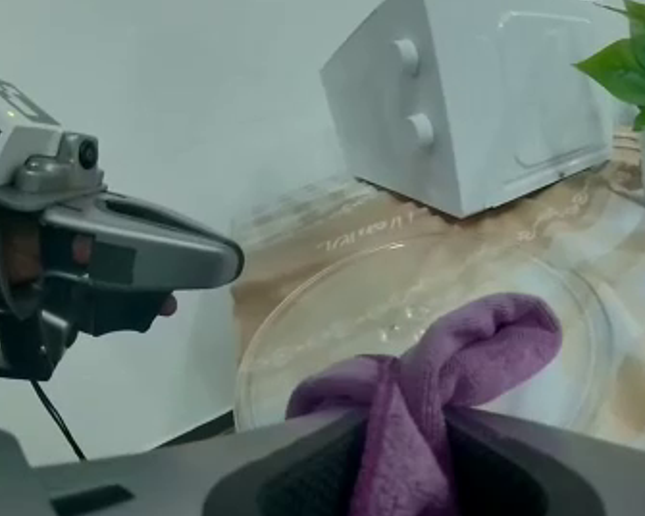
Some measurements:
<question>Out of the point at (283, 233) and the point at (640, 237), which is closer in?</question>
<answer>point at (640, 237)</answer>
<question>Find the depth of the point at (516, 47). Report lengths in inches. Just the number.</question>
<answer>8.3</answer>
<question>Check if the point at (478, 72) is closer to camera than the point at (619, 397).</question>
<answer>no</answer>
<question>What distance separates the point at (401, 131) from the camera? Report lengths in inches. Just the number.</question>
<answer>13.2</answer>
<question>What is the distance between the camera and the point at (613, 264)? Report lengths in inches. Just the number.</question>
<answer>5.8</answer>
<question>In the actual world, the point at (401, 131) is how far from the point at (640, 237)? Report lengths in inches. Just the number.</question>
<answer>11.3</answer>
